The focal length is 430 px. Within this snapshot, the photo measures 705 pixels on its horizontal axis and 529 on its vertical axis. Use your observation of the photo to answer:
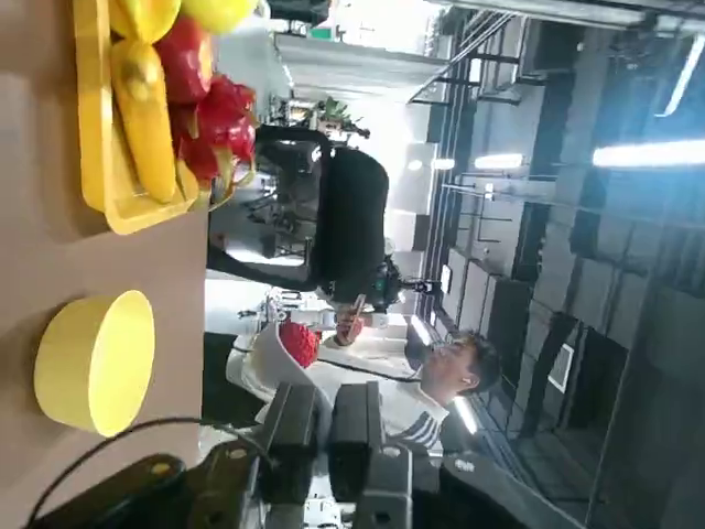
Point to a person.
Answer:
(458, 369)

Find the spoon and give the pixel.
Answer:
(268, 363)

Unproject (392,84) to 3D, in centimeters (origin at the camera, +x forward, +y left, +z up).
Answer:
(617.9, -53.6, 268.9)

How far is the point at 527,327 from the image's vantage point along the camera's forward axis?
490.9 centimetres

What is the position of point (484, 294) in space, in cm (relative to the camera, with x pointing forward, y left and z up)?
(617.2, -185.7, -37.2)

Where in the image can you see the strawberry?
[297, 344]

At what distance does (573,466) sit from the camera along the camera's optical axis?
14.156 feet

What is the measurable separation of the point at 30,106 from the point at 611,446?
164.83 inches

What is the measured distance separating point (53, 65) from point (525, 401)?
511.5cm

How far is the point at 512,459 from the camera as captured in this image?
4771 millimetres

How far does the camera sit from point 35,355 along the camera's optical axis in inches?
12.17

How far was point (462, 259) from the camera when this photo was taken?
6621 mm

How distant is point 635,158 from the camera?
263.1 centimetres

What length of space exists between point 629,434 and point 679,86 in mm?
3565

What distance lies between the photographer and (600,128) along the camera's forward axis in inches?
148.53

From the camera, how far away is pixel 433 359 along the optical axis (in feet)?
4.949

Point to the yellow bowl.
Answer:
(94, 363)

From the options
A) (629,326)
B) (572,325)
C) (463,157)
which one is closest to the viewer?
(629,326)

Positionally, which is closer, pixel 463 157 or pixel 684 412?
pixel 684 412

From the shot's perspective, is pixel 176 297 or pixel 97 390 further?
pixel 176 297

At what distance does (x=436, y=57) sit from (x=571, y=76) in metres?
1.853
